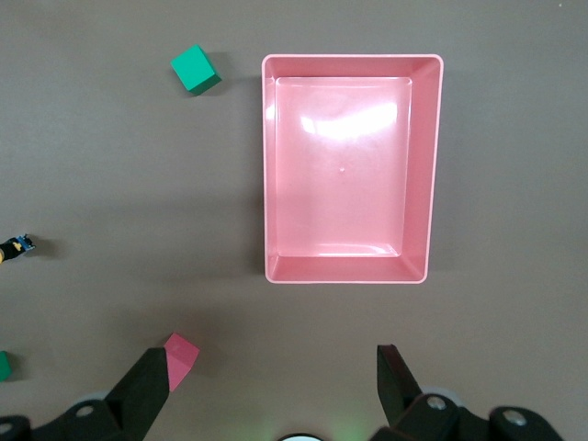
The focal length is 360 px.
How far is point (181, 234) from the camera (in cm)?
62.4
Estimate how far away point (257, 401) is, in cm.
69.1
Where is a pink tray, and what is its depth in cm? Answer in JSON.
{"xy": [352, 119], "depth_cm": 57.6}
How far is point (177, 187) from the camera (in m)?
0.61
